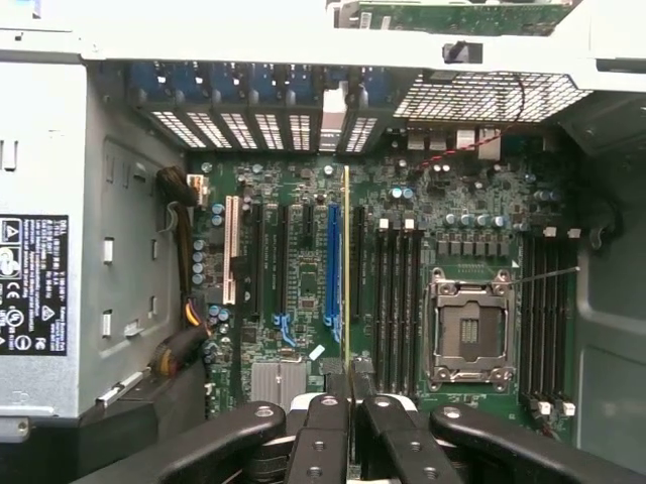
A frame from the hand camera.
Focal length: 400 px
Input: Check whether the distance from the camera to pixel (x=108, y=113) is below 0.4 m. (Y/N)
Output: Y
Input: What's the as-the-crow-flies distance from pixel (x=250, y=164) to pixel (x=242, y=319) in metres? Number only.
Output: 0.127
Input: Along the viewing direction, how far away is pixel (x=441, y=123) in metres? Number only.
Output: 0.300
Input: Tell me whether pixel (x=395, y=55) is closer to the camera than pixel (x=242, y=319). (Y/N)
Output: Y
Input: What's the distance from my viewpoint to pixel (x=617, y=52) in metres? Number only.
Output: 0.200
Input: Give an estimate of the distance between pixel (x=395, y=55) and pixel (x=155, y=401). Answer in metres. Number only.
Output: 0.215
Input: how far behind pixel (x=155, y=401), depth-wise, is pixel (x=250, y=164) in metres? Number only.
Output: 0.113
